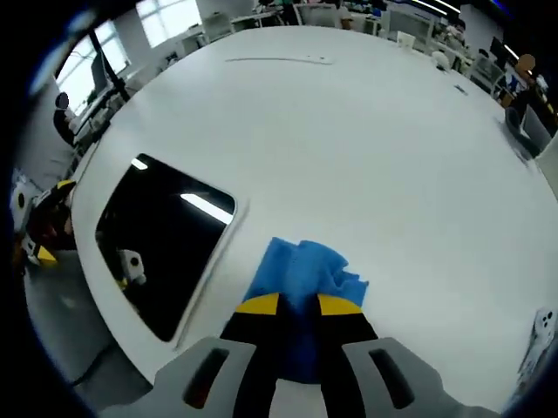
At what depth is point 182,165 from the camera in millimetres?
192

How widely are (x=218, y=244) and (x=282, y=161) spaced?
9.9cm

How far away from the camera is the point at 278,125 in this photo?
0.202 meters

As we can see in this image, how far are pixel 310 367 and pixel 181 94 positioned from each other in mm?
481

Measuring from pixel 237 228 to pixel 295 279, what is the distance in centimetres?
7.0

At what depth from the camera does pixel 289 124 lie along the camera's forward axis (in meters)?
0.201

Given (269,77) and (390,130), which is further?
(269,77)

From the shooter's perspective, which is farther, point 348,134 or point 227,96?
point 227,96

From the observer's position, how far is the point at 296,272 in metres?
0.107

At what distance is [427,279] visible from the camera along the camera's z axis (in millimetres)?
119

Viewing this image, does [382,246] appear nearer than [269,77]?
Yes

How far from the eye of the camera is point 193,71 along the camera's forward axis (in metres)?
0.362

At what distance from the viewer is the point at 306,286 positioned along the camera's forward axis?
0.102 m

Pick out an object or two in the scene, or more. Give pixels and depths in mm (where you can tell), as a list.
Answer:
- cloth (300, 272): 107 mm
- mirror (157, 237)
- thin strip (277, 58): 316 mm

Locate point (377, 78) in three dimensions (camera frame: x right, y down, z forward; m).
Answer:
(0.174, -0.257, 0.255)

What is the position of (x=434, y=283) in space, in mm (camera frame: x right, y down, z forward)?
(132, 65, 116)

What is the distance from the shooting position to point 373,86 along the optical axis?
0.239m

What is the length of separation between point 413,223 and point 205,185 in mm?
203
